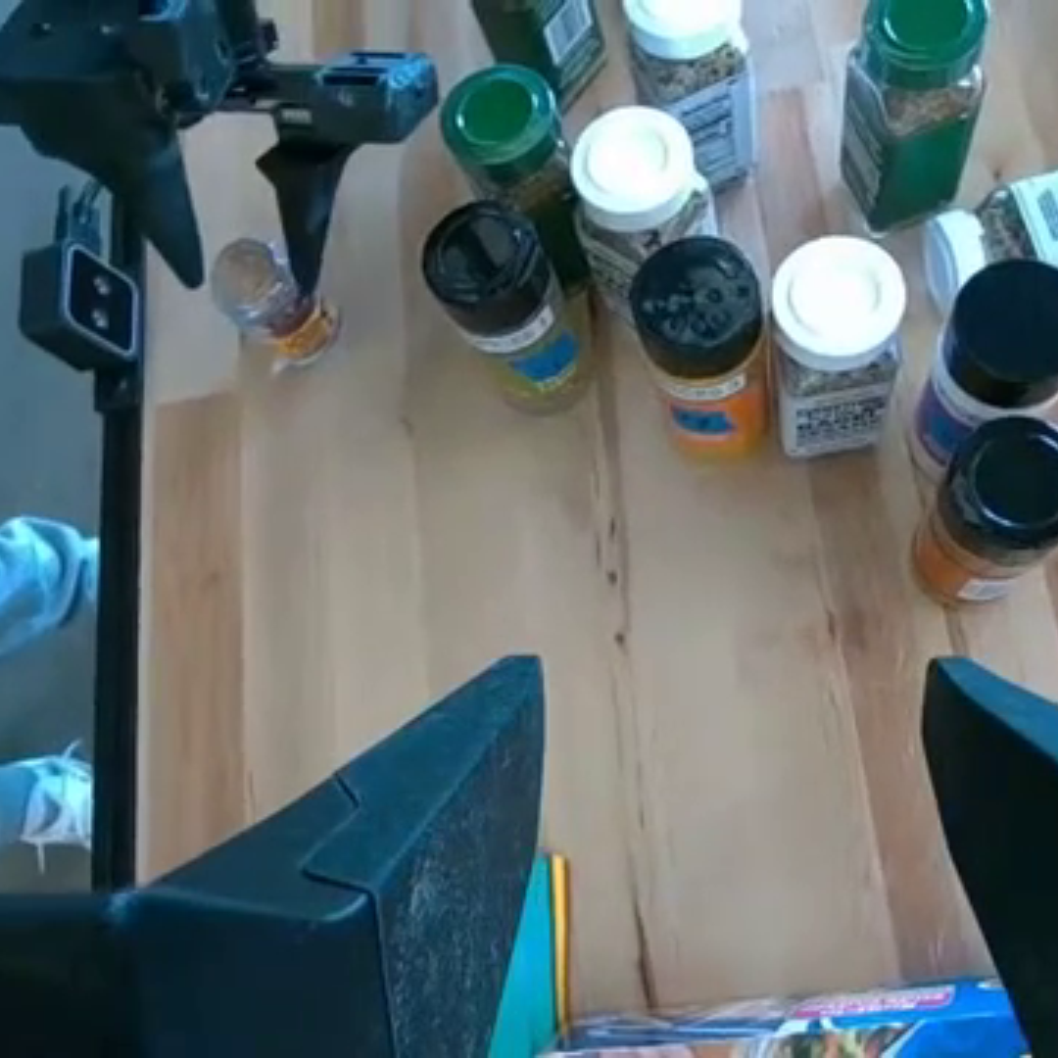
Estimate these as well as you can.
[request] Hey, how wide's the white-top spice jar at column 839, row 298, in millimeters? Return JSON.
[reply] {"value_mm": 40}
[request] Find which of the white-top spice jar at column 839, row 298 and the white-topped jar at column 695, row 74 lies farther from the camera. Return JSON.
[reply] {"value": "white-topped jar"}
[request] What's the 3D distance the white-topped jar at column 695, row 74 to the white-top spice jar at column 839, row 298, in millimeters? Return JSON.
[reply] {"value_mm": 128}
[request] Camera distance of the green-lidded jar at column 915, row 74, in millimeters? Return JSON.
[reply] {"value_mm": 342}
